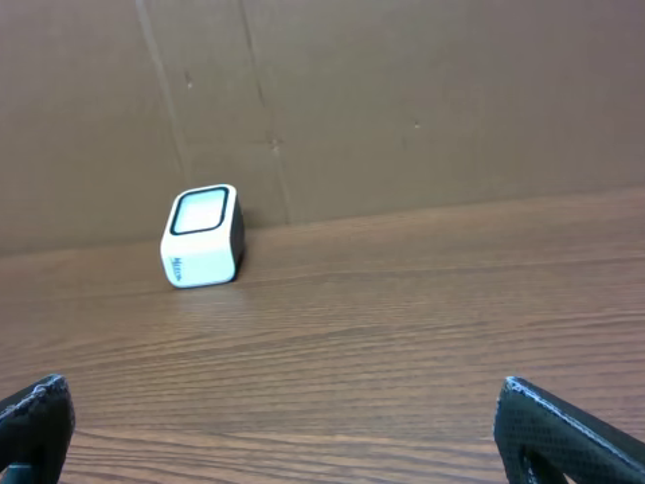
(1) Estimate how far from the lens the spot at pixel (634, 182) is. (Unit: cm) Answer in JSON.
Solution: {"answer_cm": 57.3}
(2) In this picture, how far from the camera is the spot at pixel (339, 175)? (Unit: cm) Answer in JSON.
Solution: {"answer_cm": 62.0}
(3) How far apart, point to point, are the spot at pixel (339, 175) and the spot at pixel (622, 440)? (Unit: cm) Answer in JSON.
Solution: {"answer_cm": 56.5}
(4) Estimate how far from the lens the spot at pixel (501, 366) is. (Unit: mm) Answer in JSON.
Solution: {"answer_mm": 344}
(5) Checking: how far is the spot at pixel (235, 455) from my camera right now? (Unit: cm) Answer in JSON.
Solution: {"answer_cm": 30.5}
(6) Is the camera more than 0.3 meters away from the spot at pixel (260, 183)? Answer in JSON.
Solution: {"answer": true}
